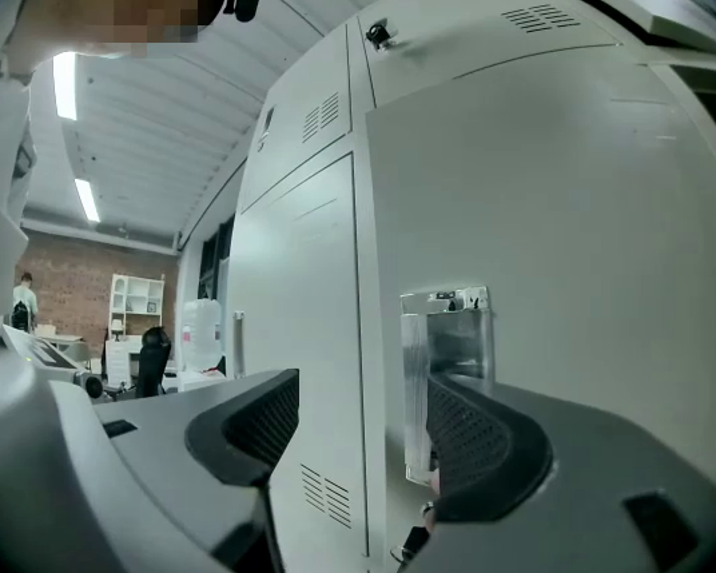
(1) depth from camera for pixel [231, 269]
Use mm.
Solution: I'd estimate 315 mm.
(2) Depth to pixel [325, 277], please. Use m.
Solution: 0.175 m or so.
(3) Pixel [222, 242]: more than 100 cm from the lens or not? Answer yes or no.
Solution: Yes.
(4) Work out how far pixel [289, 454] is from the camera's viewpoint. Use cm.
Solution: 18.6 cm from the camera.
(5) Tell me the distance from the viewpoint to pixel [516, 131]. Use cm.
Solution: 8.6 cm.
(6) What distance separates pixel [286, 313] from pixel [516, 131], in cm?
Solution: The distance is about 24.4 cm.
